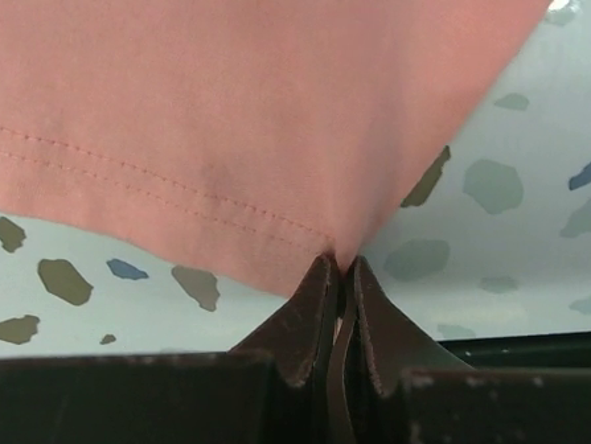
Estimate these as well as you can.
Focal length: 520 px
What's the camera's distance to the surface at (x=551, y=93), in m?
0.116 m
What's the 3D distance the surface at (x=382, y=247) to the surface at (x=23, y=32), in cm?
10.3 cm
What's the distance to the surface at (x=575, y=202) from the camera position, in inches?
5.2 in
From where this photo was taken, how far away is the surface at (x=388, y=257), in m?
0.149 m
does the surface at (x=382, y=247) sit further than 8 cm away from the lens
Yes
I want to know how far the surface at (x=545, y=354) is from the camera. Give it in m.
0.164 m
